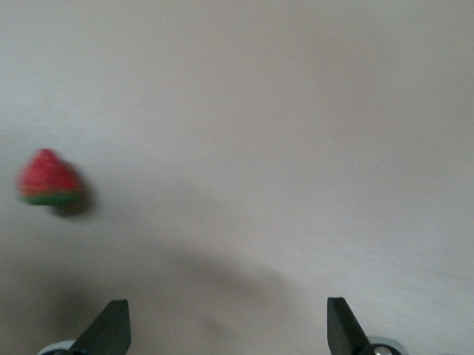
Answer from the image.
The lateral move that lines the hand up with the small red strawberry at x=46, y=182 is 117 mm left.
The forward offset of the small red strawberry at x=46, y=182 from the gripper's fingertips along the gripper's axis is 53 mm.
In image space, the end effector points at the small red strawberry at x=46, y=182 after moving up.
